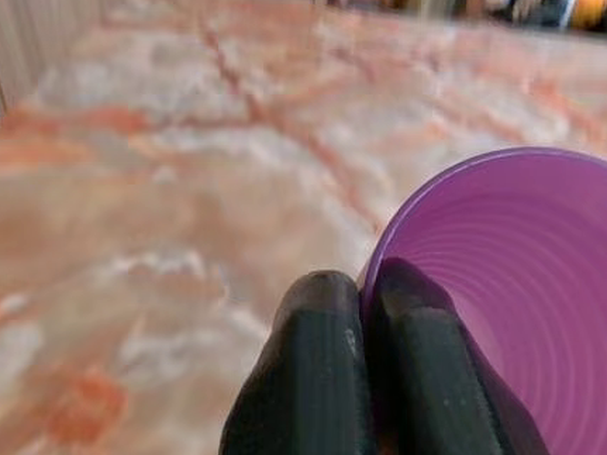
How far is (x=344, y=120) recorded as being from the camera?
49.4 centimetres

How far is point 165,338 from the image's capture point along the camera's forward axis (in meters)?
0.29

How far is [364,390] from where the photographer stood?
62 mm

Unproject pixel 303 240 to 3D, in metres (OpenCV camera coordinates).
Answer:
(0.001, 0.008, 0.358)

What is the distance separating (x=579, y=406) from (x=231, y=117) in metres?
0.40

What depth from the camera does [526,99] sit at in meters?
0.57

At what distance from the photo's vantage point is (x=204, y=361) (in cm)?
27.8

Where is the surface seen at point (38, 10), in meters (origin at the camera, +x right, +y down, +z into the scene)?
(-0.411, -0.337, 0.911)

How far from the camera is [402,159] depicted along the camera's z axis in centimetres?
44.9

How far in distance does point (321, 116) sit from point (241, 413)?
447 mm

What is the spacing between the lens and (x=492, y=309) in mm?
144

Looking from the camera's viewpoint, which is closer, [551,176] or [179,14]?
[551,176]

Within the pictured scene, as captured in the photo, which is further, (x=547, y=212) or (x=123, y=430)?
(x=123, y=430)

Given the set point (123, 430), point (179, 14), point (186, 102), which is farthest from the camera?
point (179, 14)

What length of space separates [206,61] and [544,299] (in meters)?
0.49

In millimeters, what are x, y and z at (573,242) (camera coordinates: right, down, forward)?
(58, 3, 121)

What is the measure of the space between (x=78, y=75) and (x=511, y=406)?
1.713ft

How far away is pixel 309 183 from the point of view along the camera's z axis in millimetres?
409

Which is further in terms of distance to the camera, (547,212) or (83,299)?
(83,299)

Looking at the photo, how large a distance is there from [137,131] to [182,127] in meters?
0.04

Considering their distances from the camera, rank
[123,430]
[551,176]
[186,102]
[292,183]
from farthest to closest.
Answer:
1. [186,102]
2. [292,183]
3. [123,430]
4. [551,176]

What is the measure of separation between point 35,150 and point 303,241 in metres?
0.21

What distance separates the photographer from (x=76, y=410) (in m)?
0.25
